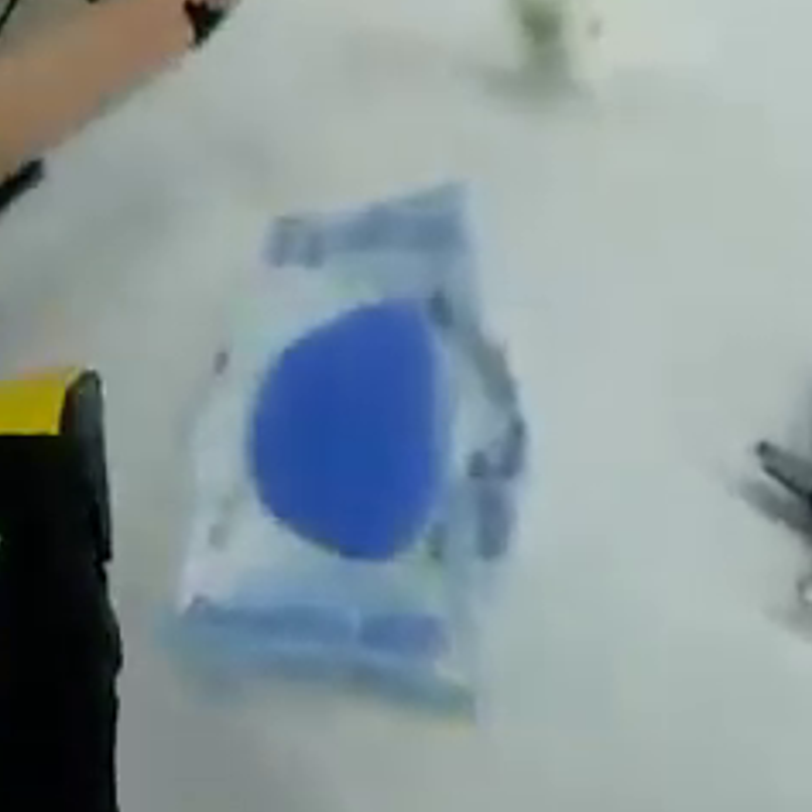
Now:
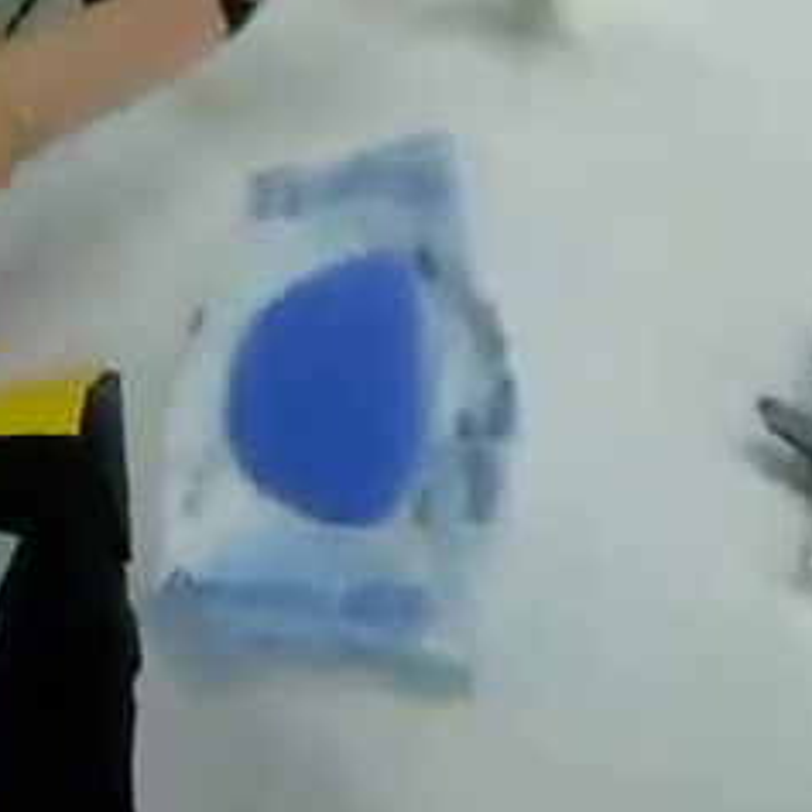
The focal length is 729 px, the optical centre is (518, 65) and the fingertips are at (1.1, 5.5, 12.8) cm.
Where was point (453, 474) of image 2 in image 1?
[466, 512]
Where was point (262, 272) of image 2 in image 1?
[281, 317]
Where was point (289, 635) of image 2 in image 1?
[305, 660]
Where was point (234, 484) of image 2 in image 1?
[256, 518]
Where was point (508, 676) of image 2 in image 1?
[511, 700]
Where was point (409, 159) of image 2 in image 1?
[425, 210]
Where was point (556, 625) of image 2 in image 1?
[560, 652]
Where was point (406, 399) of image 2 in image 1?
[421, 440]
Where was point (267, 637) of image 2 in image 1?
[284, 661]
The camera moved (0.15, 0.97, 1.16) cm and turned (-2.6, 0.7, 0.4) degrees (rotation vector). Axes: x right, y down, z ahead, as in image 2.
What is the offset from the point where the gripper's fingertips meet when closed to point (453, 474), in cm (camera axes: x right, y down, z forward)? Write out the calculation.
Same point in image 1: (466, 512)
Lens distortion: too large to triangulate
Depth ≈ 20.2 cm
Right of the camera ≈ -2.0 cm
Down from the camera ≈ 12.8 cm
From the fingertips = (right, down, depth) − fingertips = (-2.0, 12.8, 20.2) − (1.1, 5.5, 12.8) = (-3.1, 7.3, 7.4) cm
Is that point where the fingertips would close? no
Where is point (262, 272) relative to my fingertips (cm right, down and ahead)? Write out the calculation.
Same point in image 1: (281, 317)
Lens distortion: noticeable, but triangulation still works here
With the camera's turn undone = (281, 317) rotated by (2.6, -0.7, -0.4) degrees = (276, 283)
Shift in x = 276 − 262 = 14 px
Pixels from centre = 276 − 518 = -242 px
Depth = (focal length × move right − pixels from centre × move ahead) ÷ shift = (729 × 0.15 − (-242) × 1.16) ÷ 14 = (109.35 − (-280.72)) ÷ 14 = 390.07 ÷ 14 = 27.9 cm
Right of the camera ≈ -10.6 cm
Down from the camera ≈ 8.6 cm
From the fingertips = (right, down, depth) − fingertips = (-10.6, 8.6, 27.9) − (1.1, 5.5, 12.8) = (-11.7, 3.1, 15.1) cm
Is that point where the fingertips would close? no
